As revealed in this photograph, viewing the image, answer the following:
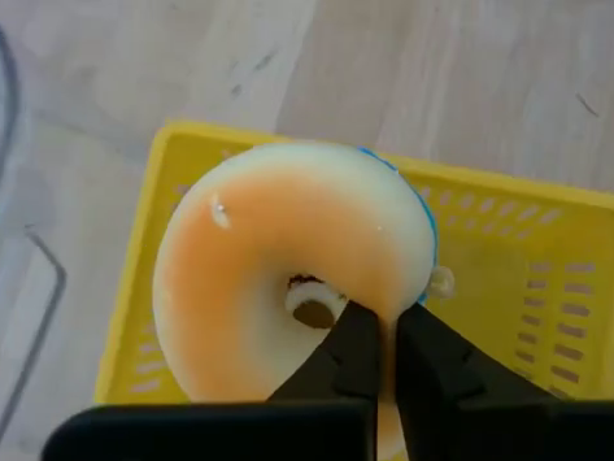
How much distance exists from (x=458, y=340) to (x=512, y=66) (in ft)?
0.495

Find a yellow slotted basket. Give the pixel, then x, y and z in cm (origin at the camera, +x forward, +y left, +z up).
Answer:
(531,270), at (16.3, -9.1, -1.6)

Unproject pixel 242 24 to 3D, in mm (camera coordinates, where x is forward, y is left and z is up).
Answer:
(201, 30, 97)

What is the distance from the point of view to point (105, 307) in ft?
0.647

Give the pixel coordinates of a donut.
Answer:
(271,257)

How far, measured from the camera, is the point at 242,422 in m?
0.035

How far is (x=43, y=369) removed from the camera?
199mm

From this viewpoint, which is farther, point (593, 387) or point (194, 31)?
point (194, 31)

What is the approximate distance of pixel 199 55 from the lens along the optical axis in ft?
0.665

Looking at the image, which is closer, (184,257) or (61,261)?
(184,257)

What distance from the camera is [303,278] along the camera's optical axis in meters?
0.109

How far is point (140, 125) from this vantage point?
0.670 feet

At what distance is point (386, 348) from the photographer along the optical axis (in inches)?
3.58

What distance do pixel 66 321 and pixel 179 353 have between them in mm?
120

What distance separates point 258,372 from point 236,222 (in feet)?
0.123

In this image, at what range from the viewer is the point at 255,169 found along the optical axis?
103 mm

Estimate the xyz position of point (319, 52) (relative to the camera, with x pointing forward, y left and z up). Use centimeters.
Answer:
(19.3, -0.6, 8.1)

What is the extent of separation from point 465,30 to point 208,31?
4.68 inches

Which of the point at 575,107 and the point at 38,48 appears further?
the point at 38,48
